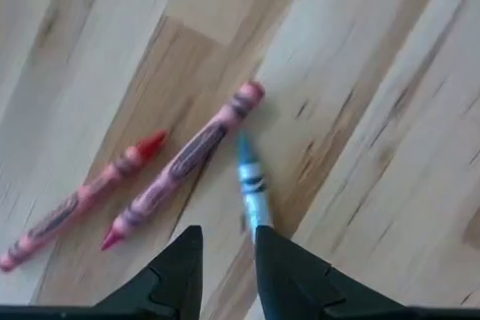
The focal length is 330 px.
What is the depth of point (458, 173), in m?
0.126
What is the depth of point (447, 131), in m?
0.125
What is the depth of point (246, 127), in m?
0.131
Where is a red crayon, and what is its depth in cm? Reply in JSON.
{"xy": [246, 100], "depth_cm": 12.5}
